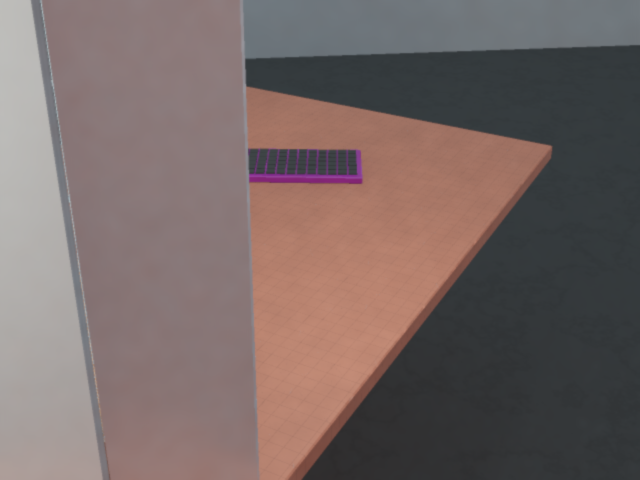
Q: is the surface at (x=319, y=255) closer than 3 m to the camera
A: yes
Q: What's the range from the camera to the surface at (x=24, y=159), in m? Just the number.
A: 0.735
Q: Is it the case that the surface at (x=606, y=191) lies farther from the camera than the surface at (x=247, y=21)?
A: no
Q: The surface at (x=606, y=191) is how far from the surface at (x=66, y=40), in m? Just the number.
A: 2.691
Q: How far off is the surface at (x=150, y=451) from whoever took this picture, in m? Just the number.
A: 0.906
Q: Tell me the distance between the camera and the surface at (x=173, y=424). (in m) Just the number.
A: 0.897
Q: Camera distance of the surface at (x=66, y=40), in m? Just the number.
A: 0.692
